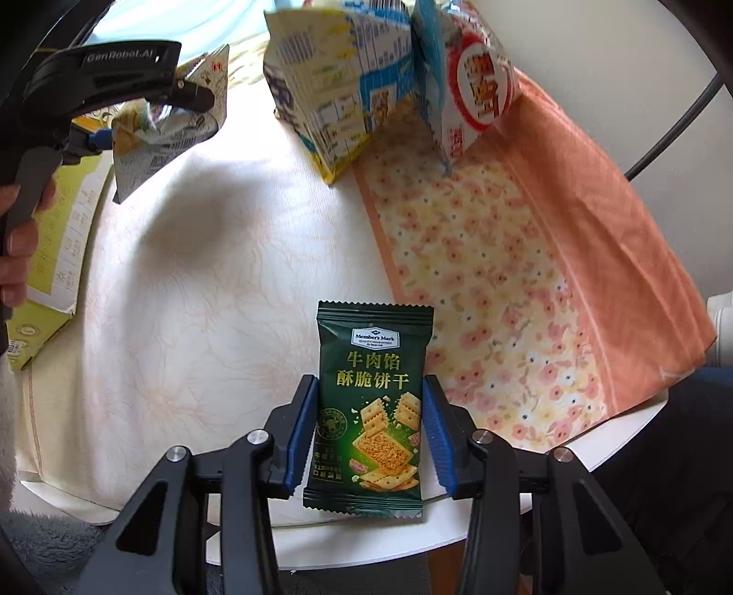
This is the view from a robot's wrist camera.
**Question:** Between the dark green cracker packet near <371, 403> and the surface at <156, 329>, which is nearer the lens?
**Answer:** Out of the surface at <156, 329> and the dark green cracker packet near <371, 403>, closest to the camera is the dark green cracker packet near <371, 403>.

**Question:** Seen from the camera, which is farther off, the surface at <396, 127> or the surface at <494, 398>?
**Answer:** Comparing the surface at <494, 398> and the surface at <396, 127>, the more distant object is the surface at <396, 127>.

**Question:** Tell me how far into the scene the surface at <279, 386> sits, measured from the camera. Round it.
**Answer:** Judging by eye, the surface at <279, 386> is 14 cm from the camera.

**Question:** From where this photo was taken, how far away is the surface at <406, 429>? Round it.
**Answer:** Judging by eye, the surface at <406, 429> is 11 cm from the camera.

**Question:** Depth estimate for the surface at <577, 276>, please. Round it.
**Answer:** The camera is separated from the surface at <577, 276> by 14 cm.

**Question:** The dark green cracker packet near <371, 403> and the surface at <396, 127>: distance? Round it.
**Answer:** The straight-line distance between the dark green cracker packet near <371, 403> and the surface at <396, 127> is 19 cm.

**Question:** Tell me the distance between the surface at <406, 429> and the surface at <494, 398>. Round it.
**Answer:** The 3D distance between the surface at <406, 429> and the surface at <494, 398> comes to 5 cm.

